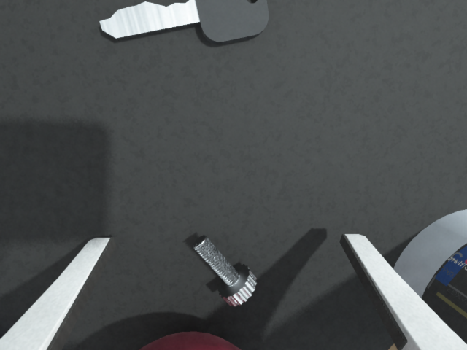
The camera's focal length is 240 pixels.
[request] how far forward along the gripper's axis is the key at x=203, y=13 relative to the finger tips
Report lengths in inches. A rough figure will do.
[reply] 1 in ahead.
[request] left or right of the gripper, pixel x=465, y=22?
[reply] Confirmed: right.
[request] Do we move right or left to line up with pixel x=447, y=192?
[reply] From what I can see, right.
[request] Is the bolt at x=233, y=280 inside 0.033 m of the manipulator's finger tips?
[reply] Yes.
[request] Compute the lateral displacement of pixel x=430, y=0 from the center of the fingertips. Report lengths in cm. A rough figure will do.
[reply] Estimate: 7 cm right.
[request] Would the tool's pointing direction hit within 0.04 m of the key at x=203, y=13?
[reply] No.
